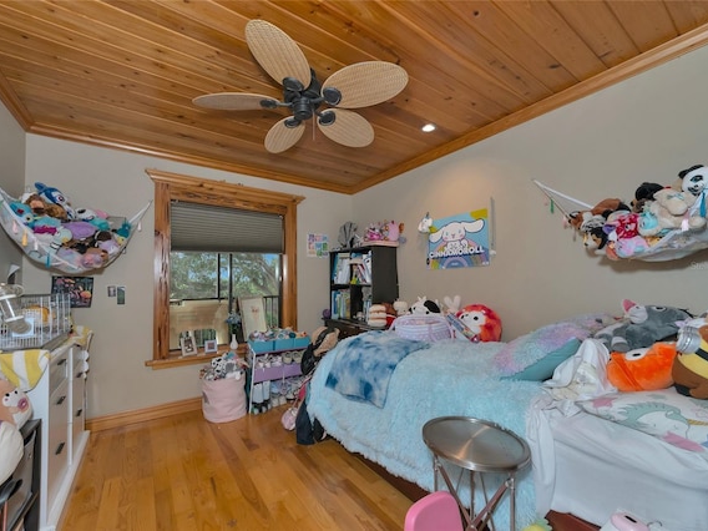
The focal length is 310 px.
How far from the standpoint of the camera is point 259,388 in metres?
2.79

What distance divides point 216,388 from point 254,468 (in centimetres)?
85

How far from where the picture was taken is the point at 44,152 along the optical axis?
2242 mm

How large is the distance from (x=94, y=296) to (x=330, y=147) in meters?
2.33

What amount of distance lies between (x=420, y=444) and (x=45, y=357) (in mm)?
1755

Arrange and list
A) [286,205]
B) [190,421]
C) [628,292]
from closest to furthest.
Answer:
[628,292]
[190,421]
[286,205]

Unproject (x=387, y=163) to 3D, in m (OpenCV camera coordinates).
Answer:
(0.33, -1.05, 3.19)

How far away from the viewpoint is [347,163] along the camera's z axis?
123 inches

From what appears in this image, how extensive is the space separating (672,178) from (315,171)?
2673 millimetres

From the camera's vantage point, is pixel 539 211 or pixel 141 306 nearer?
pixel 539 211

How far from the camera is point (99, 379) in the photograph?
241 centimetres

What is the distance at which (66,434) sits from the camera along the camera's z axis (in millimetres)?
1667

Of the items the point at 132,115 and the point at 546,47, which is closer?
the point at 546,47

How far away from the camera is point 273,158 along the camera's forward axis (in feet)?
9.68

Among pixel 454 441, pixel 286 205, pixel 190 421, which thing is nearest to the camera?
pixel 454 441

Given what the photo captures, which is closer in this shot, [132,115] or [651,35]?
[651,35]

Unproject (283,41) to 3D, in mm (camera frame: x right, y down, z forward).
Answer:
(-287, -896, 1217)

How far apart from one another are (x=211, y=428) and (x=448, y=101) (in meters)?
3.06

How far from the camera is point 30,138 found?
2199 millimetres

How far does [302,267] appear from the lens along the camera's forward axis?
11.7 ft

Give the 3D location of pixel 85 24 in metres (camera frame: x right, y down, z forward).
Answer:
(-1.24, -1.11, 1.34)

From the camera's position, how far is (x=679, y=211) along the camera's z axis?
4.68ft

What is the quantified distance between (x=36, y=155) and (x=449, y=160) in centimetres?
332
